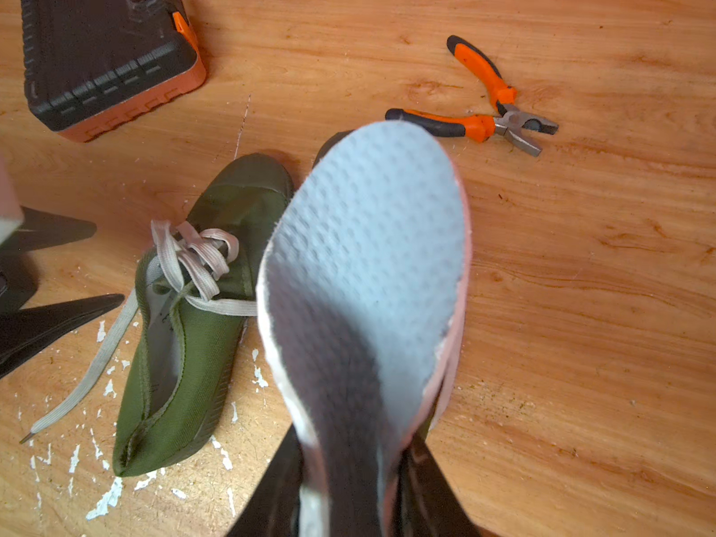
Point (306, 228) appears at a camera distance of 8.7 cm.
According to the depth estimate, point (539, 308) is 25.8 cm from the camera.
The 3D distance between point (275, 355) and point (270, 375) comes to 21.1 cm.
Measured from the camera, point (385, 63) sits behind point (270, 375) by 8.0 cm.
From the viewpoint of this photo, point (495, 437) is 23.7 cm away.
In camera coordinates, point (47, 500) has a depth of 26.3 cm.
